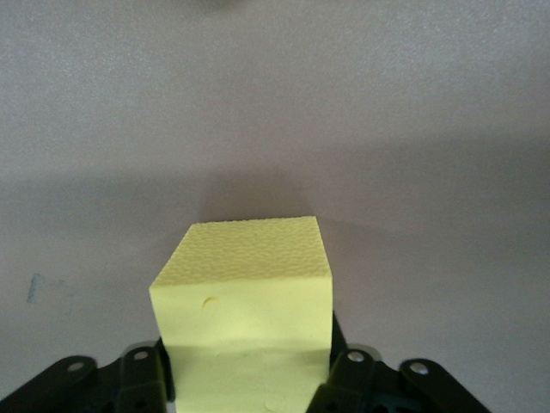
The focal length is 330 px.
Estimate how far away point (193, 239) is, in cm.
14.4
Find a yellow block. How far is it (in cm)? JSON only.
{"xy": [241, 294], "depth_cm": 10.7}
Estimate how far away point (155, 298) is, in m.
0.108
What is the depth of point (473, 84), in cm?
14.3
